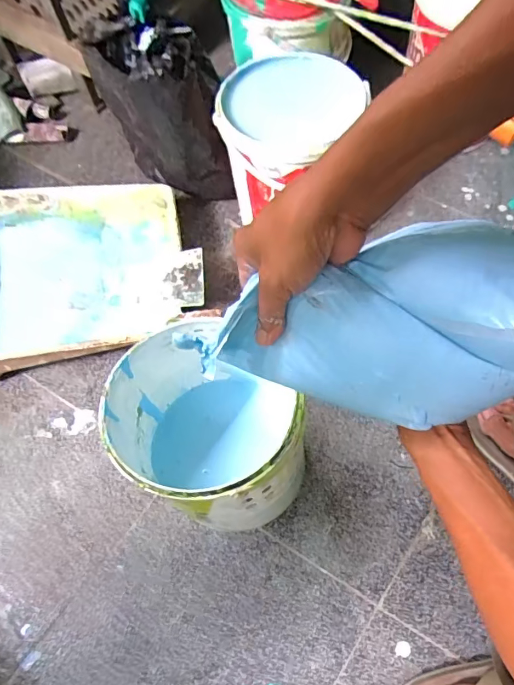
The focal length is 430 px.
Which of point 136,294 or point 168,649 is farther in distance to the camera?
point 136,294

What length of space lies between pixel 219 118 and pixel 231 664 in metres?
0.639

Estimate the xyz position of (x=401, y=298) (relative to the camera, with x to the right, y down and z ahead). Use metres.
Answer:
(0.099, -0.023, 0.290)

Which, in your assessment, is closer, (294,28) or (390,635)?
(390,635)

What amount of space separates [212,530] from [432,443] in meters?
0.315

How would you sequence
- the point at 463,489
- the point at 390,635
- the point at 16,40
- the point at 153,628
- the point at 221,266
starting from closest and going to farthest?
1. the point at 463,489
2. the point at 390,635
3. the point at 153,628
4. the point at 221,266
5. the point at 16,40

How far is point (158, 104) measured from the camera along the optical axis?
2.221ft

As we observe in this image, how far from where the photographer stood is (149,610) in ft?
1.513

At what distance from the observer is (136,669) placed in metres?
0.426

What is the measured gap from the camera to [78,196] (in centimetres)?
77.7

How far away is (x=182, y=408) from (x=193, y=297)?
18.2cm

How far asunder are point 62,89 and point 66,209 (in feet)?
1.124

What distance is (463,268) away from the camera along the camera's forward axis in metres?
0.281

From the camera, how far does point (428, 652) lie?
1.264 ft

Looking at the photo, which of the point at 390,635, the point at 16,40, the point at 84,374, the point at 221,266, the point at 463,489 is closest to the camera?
the point at 463,489

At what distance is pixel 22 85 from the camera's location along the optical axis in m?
1.018

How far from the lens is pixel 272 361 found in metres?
0.342

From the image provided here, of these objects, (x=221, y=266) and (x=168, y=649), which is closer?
(x=168, y=649)

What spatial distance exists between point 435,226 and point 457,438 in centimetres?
15.6

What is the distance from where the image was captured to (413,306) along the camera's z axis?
0.287 meters

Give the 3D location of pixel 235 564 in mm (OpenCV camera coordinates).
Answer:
(-24, 272, 477)

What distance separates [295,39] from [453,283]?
0.573 m

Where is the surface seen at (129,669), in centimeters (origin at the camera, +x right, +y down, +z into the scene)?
(-14.2, 36.7, 42.8)
